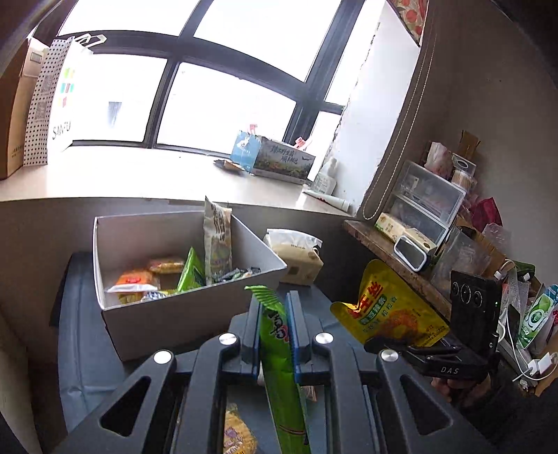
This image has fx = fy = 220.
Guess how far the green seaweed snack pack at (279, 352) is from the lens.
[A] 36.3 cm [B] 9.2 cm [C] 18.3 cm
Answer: B
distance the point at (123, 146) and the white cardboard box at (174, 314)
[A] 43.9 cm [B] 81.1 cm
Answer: B
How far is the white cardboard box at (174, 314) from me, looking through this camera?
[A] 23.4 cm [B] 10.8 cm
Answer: A
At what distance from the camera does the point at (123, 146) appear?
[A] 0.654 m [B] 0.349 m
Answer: A
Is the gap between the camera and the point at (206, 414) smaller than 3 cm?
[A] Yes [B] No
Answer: B
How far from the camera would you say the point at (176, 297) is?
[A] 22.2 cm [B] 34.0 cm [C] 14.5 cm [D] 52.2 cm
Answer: A
